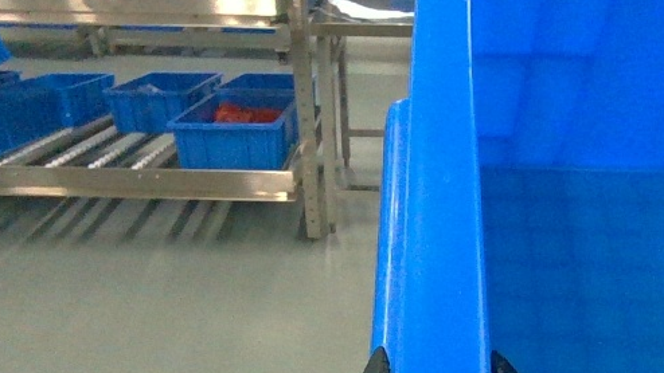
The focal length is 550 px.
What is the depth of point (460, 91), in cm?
12.1
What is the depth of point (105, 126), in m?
2.151
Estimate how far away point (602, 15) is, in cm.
22.4
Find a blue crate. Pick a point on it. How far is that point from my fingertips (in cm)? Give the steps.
Where the fingertips would meet: at (440, 372), depth ≈ 10.0 cm
Blue crate: at (207, 144), depth ≈ 163.3 cm
Forward = object depth - fingertip depth = 163.3 - 10.0 = 153.3 cm
Right of the fingertips ≈ -56.6 cm
Down from the fingertips ≈ -33.8 cm
Total distance = √(forward² + right² + down²) = √(153.3² + (-56.6)² + (-33.8)²) = 166.9 cm
